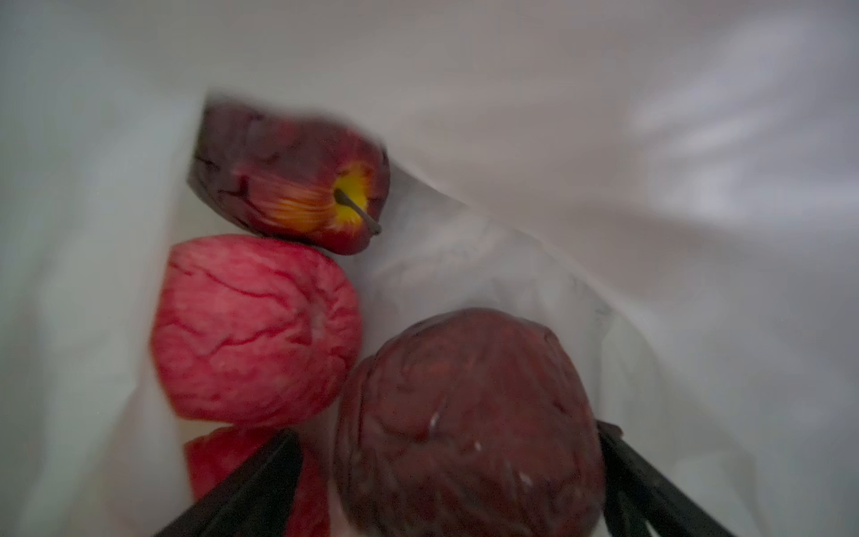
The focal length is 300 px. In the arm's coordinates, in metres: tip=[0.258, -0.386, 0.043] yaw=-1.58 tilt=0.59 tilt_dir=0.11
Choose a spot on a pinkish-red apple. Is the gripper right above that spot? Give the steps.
Pinkish-red apple: pixel (255, 330)
Going straight down, the gripper lands at: (444, 412)
Error right in the picture ~ -0.055 m
Error up in the picture ~ 0.033 m
Picture right, in the arm's axes = (cos(yaw), sin(yaw)) = (cos(-1.58), sin(-1.58)) = (-0.009, -1.000)
Picture up, in the arm's axes = (-sin(yaw), cos(yaw)) = (1.000, -0.009)
Move = error right * picture right + error up * picture up = -0.055 * (-0.009, -1.000) + 0.033 * (1.000, -0.009) = (0.033, 0.055) m
Target = tip + move = (0.258, -0.386) + (0.033, 0.055) = (0.291, -0.331) m
Distance to move = sqrt(0.033**2 + 0.055**2) = 0.064 m
Lined up (within 0.02 m)? 0.064 >= 0.02, so no
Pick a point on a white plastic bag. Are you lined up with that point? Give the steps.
White plastic bag: pixel (603, 139)
Going straight down, the gripper lands at: (444, 412)
Error right in the picture ~ 0.067 m
Error up in the picture ~ 0.106 m
Picture right, in the arm's axes = (cos(yaw), sin(yaw)) = (cos(-1.58), sin(-1.58)) = (-0.009, -1.000)
Picture up, in the arm's axes = (-sin(yaw), cos(yaw)) = (1.000, -0.009)
Move = error right * picture right + error up * picture up = 0.067 * (-0.009, -1.000) + 0.106 * (1.000, -0.009) = (0.105, -0.068) m
Target = tip + move = (0.258, -0.386) + (0.105, -0.068) = (0.363, -0.454) m
Distance to move = sqrt(0.105**2 + (-0.068)**2) = 0.125 m
Lined up (within 0.02 m)? 0.125 >= 0.02, so no
